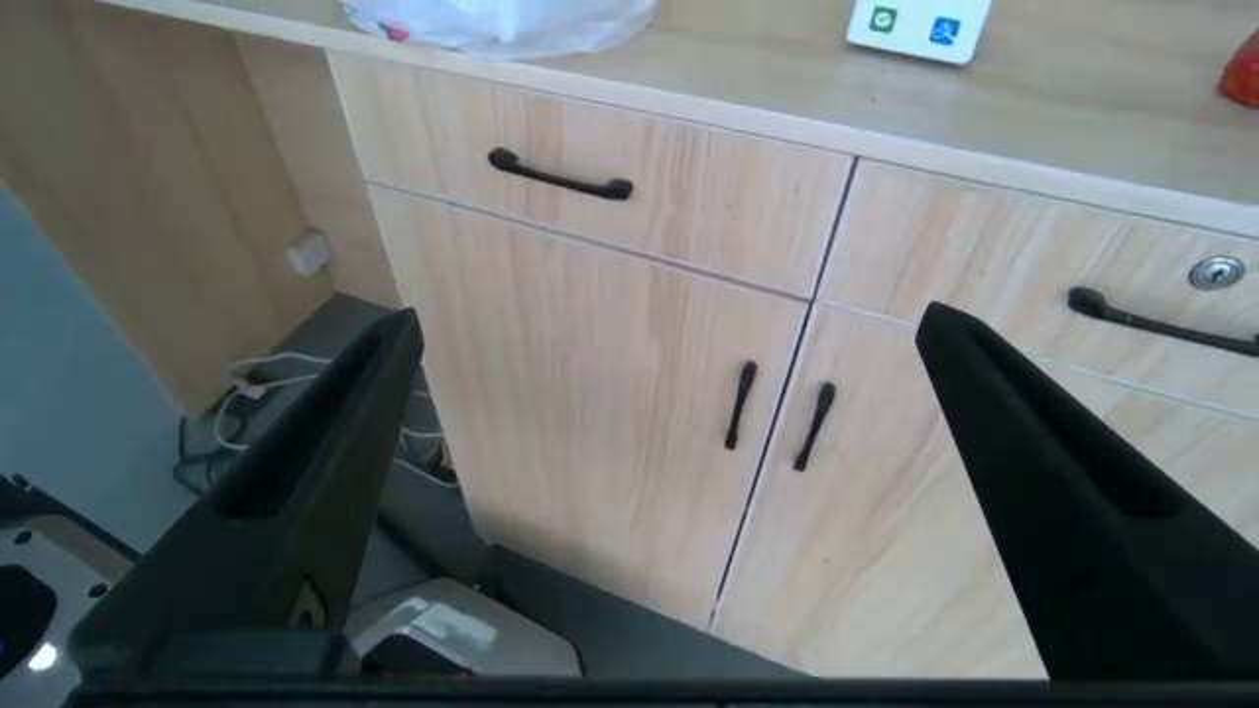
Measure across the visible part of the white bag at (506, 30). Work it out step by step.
True size ≈ 19.0 cm
Edges: (364, 30), (640, 30)
Size in the image = 640 - 364 = 276 px
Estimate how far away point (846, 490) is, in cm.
61.2
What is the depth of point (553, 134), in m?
0.47
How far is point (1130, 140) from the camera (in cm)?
38.3
